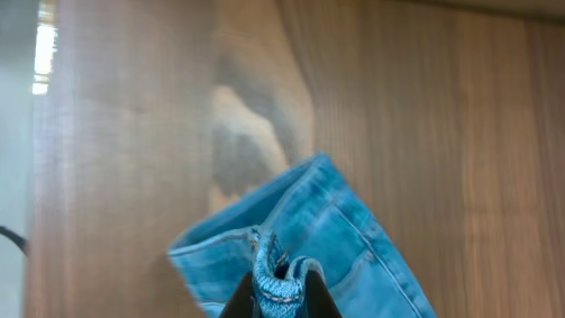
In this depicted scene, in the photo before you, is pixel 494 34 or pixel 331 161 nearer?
pixel 331 161

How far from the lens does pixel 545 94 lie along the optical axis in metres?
0.439

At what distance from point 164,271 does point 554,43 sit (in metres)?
0.526

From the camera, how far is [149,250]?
0.312 metres

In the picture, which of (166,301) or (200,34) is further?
(200,34)

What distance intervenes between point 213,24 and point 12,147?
3.370 feet

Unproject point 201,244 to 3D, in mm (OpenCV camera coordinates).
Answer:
(-70, 73, 314)

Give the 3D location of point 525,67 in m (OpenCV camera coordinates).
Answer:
(0.295, -0.111, 0.437)

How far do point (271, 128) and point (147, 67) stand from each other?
125 mm

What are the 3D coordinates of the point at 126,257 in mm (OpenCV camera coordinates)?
(-132, 84, 307)

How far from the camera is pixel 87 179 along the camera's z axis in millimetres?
307

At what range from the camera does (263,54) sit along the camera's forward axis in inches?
14.14

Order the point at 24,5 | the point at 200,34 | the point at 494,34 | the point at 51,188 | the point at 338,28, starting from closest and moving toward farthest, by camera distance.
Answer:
the point at 51,188 → the point at 200,34 → the point at 338,28 → the point at 494,34 → the point at 24,5

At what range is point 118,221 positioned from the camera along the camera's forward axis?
1.015 ft

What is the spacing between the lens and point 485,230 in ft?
1.297

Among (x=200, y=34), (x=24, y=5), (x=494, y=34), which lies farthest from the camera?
(x=24, y=5)

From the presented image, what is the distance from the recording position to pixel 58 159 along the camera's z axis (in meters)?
0.304

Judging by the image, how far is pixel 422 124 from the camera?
0.392 meters

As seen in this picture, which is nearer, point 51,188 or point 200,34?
point 51,188

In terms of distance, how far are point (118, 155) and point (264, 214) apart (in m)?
0.137

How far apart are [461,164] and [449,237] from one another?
81mm

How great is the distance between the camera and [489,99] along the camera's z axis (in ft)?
1.372

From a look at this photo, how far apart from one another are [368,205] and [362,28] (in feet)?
0.615
